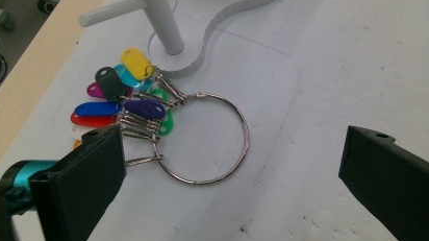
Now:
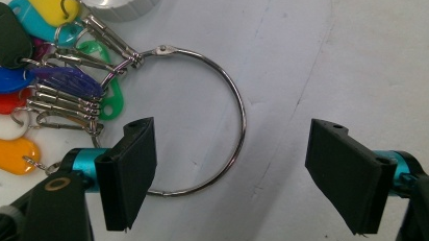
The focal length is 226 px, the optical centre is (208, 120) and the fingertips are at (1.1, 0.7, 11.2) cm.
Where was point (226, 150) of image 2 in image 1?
[236, 156]
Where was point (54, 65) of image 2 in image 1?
[137, 100]
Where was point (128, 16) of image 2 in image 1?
[180, 75]
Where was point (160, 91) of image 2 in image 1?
[196, 118]
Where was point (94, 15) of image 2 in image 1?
[163, 74]
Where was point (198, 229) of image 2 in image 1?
[216, 209]
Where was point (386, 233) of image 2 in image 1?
[346, 215]
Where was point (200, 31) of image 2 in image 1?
[222, 84]
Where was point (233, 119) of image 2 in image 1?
[241, 136]
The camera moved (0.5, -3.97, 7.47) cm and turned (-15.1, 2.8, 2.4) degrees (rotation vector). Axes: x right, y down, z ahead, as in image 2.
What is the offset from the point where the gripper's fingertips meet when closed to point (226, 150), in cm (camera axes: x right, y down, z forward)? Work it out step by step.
Match in image 1: (236, 156)
Lens distortion: small
Corrected for the turn = (236, 156) rotated by (15.1, -2.8, -2.4) degrees = (225, 95)
Parallax in y = 95 − 150 = -55 px
Pixels from centre = 95 − 120 = -25 px
Depth = (focal length × move down − pixels from centre × move ahead) / parallax = (226 × (-3.97) − (-25) × 7.47) / (-55) = (-897.22 − (-186.75)) / (-55) = -710.47 / (-55) = 12.9 cm
Right of the camera = (x − centre x) × depth / focal length = (226 − 208) × 12.9 / 226 = 1.0 cm
Down from the camera = (y − centre y) × depth / focal length = (150 − 120) × 12.9 / 226 = 1.7 cm
From the fingertips = (right, down, depth) − fingertips = (1.0, 1.7, 12.9) − (1.1, 0.7, 11.2) = (-0.1, 1.0, 1.7) cm
Between the fingers? maybe
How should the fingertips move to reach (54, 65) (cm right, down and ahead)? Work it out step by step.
Match in image 1: (137, 100)
Lens distortion: small
Corrected for the turn = (137, 100) rotated by (15.1, -2.8, -2.4) degrees = (118, 40)
Parallax in x = 118 − 54 = 64 px
Pixels from centre = 118 − 208 = -90 px
Depth = (focal length × move right − pixels from centre × move ahead) / parallax = (226 × 0.5 − (-90) × 7.47) / 64 = (113 − (-672.3)) / 64 = 785.3 / 64 = 12.3 cm
Right of the camera = (x − centre x) × depth / focal length = (54 − 208) × 12.3 / 226 = -8.4 cm
Down from the camera = (y − centre y) × depth / focal length = (65 − 120) × 12.3 / 226 = -3.0 cm
From the fingertips = (right, down, depth) − fingertips = (-8.4, -3.0, 12.3) − (1.1, 0.7, 11.2) = (-9.5, -3.7, 1.1) cm
Between the fingers? no
